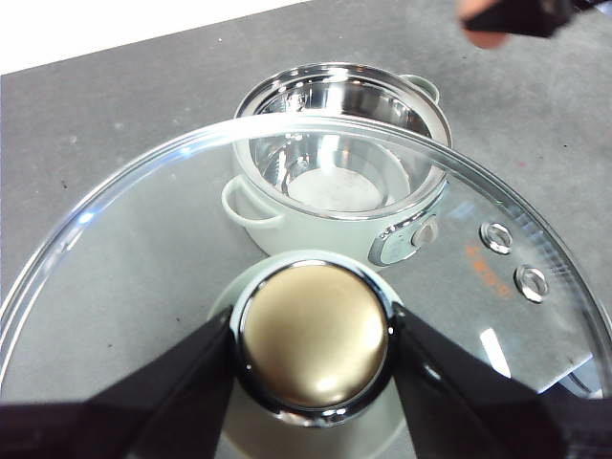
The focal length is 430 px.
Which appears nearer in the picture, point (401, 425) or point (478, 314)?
point (401, 425)

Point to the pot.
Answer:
(343,163)

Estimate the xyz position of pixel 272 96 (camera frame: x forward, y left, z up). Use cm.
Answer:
(50.8, 4.8, 15.7)

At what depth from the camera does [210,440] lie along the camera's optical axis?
0.333ft

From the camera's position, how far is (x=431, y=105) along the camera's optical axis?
509 millimetres

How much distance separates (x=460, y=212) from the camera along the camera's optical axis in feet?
1.90

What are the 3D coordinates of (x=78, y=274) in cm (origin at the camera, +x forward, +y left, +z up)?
(50.5, 27.1, -5.2)

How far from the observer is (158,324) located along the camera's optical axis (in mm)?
476

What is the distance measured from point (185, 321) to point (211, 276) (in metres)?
0.06

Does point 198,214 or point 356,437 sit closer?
point 356,437

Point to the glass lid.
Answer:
[144,249]

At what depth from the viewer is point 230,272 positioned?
517mm

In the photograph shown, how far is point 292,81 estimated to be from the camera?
0.52 metres

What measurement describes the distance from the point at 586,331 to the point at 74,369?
0.46 m

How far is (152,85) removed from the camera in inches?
27.75

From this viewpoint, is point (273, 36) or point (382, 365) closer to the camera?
point (382, 365)

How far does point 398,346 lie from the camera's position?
0.11 meters

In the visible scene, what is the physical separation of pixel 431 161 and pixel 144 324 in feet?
1.26

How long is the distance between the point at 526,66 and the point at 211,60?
551 millimetres
